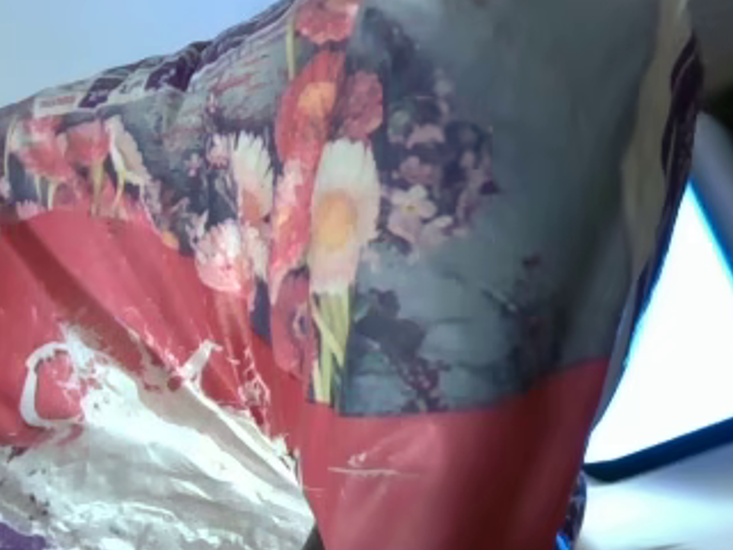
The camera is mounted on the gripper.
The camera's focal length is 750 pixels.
The camera is separated from pixel (592, 374) by 6.5 cm.
Measured in 3D, the distance from pixel (12, 17) to pixel (310, 328) is 24.0 cm.
The photo places pixel (310, 328) at a depth of 6.9 cm.
